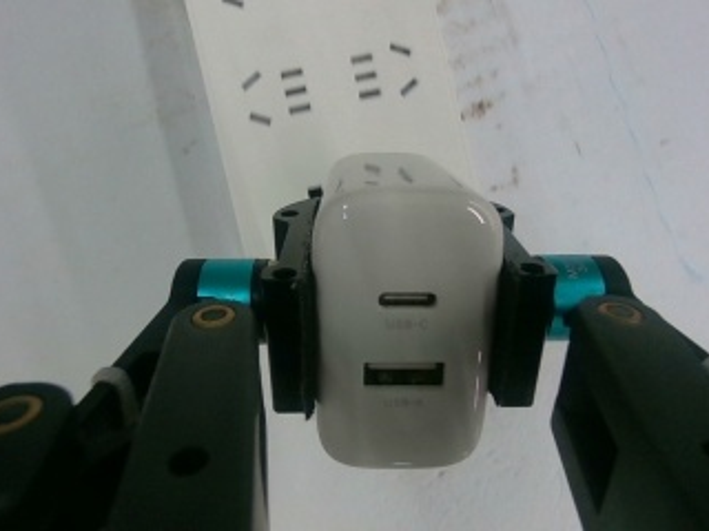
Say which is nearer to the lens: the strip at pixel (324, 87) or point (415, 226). point (415, 226)
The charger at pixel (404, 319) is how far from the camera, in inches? 3.4 in
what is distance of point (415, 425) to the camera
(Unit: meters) 0.095 m
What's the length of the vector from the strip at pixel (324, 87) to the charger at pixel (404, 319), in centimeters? 11.1 cm
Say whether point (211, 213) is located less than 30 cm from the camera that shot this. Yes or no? yes
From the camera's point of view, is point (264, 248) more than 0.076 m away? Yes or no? yes
